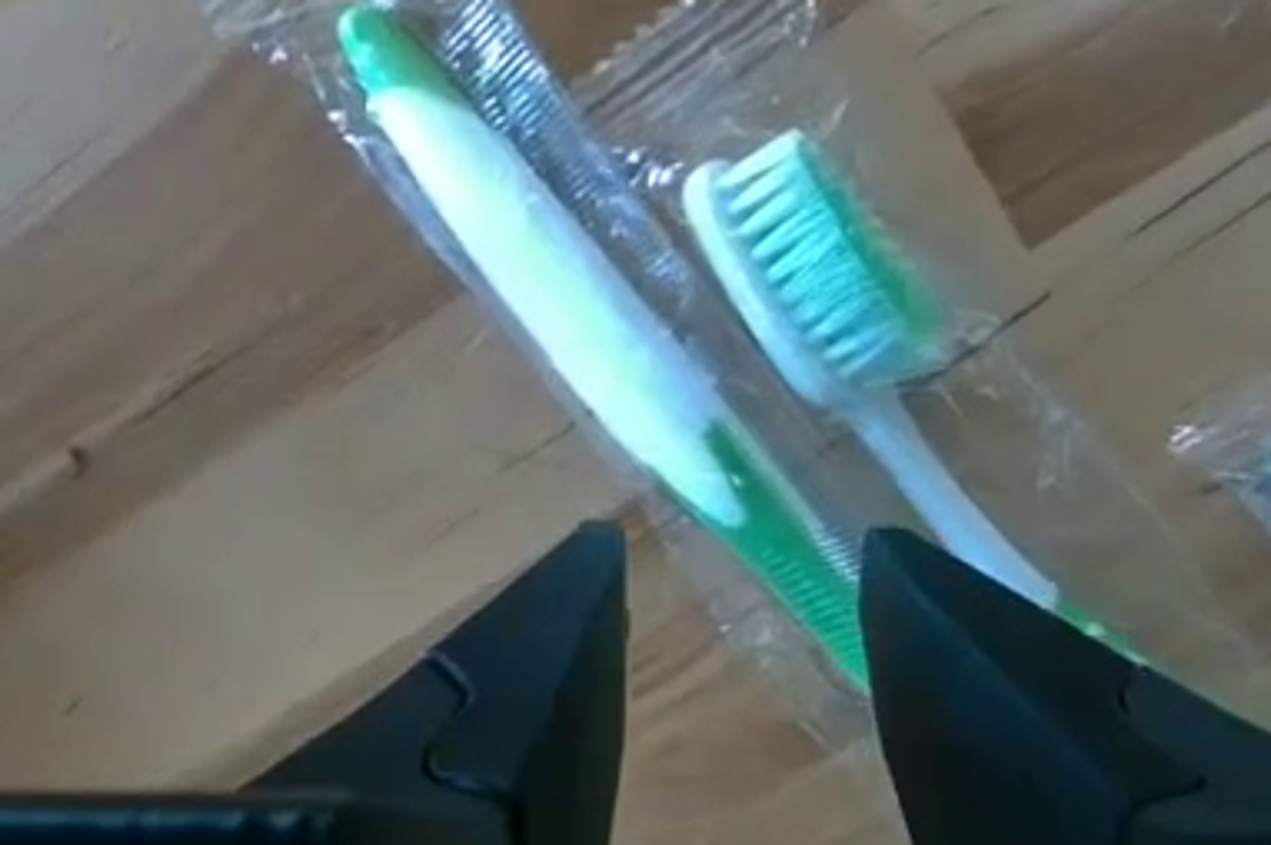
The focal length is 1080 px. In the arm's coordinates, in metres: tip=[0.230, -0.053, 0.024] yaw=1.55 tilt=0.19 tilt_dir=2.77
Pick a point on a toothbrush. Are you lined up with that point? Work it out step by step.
Toothbrush: pixel (637, 380)
Spot straight below the gripper: (718, 534)
Offset right in the image ≈ -0.009 m
Offset up in the image ≈ 0.018 m
Image right, in the arm's axes = (cos(yaw), sin(yaw)) = (cos(1.55), sin(1.55)) = (0.021, 1.000)
Image up, in the arm's axes = (-sin(yaw), cos(yaw)) = (-1.000, 0.021)
Move = offset right × image right + offset up × image up = -0.009 × (0.021, 1.000) + 0.018 × (-1.000, 0.021) = (-0.018, -0.009) m
New position = tip + move = (0.230, -0.053) + (-0.018, -0.009) = (0.212, -0.062) m
Length of the move = √((-0.018)² + (-0.009)²) = 0.02012 m
Lined up (within 0.02 m)? 0.02012 ≥ 0.02, so no
